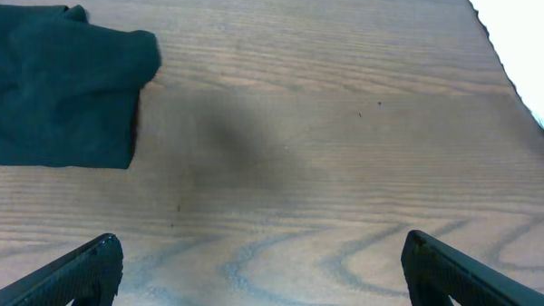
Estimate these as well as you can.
What is the forward (approach-axis) distance from the jaw tips to the dark fabric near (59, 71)?
=> Still 23.5cm.
What direction, left or right, puts the gripper in line with the dark fabric?
=> Left, I think.
